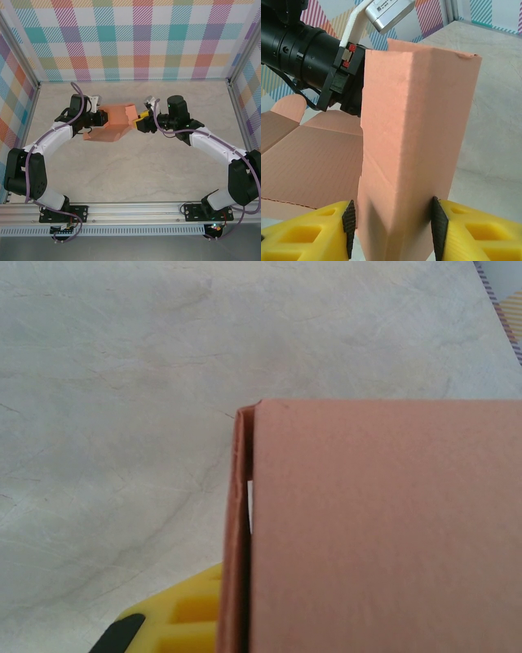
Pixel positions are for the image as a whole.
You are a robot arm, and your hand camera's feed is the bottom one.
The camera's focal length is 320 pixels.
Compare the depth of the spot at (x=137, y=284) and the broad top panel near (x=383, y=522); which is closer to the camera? broad top panel near (x=383, y=522)
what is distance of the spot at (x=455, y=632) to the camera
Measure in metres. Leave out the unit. 0.046
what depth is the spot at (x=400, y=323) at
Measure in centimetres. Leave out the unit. 43.0
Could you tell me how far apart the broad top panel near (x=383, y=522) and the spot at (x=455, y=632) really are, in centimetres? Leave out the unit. 1.8
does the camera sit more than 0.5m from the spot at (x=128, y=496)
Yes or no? no
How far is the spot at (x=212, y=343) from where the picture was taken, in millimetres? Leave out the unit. 285
